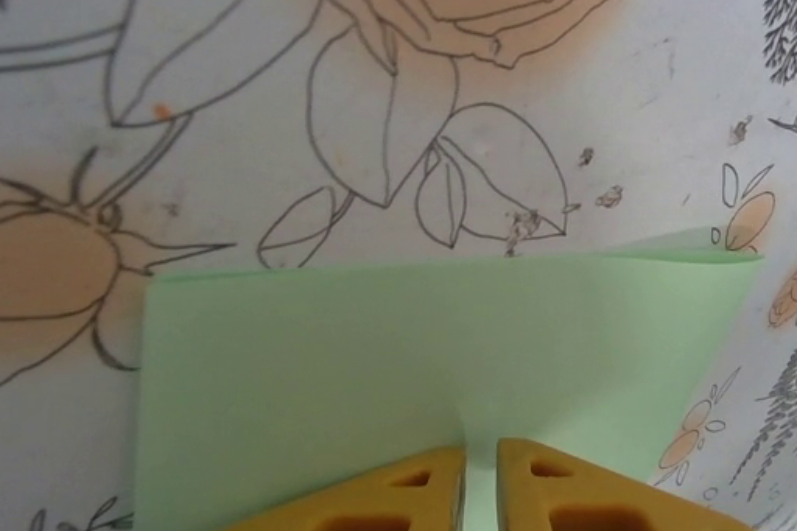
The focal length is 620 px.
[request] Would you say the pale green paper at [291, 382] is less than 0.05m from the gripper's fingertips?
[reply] Yes.
